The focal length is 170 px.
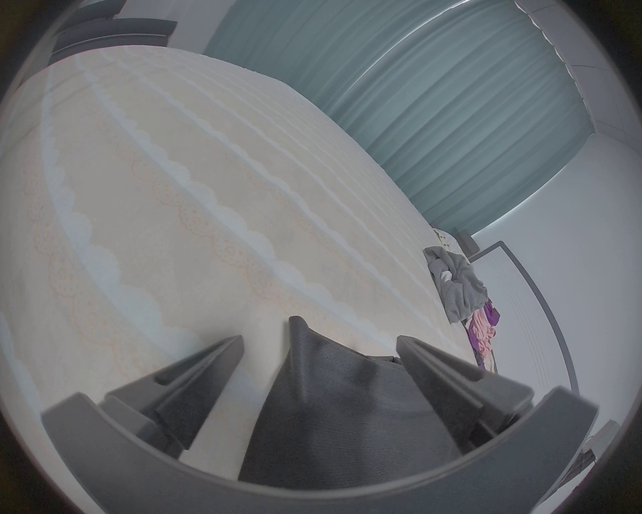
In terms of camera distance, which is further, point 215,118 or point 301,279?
point 215,118

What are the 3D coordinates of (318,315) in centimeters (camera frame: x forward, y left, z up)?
(11.6, 0.1, -4.0)

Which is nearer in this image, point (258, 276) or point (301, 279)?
point (258, 276)

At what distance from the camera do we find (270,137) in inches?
8.35

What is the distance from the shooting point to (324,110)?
1.112 metres

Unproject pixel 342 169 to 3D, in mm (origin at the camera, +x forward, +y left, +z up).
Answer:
(342, -49, 185)

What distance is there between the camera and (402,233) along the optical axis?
390 millimetres

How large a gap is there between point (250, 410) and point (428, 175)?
165.1 centimetres

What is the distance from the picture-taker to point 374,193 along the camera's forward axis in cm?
42.6

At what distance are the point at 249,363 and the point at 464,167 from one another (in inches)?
68.80

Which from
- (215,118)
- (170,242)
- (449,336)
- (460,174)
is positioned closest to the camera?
(170,242)

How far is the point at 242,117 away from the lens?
197 millimetres

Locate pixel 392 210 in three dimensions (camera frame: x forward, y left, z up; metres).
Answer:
(0.453, -0.203, 0.129)

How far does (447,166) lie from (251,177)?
63.16 inches

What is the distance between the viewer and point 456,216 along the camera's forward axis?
1321 mm

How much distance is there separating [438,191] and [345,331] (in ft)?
5.348

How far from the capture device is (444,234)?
3.614ft

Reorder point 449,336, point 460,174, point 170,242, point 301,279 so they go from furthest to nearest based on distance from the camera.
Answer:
point 460,174 > point 449,336 > point 301,279 > point 170,242

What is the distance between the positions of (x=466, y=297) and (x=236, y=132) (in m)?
0.510

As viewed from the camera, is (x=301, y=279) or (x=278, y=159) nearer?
(x=301, y=279)

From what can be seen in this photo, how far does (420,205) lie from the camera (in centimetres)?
138.2

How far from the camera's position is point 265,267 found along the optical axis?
4.29 inches

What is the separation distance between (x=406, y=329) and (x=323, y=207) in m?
0.174
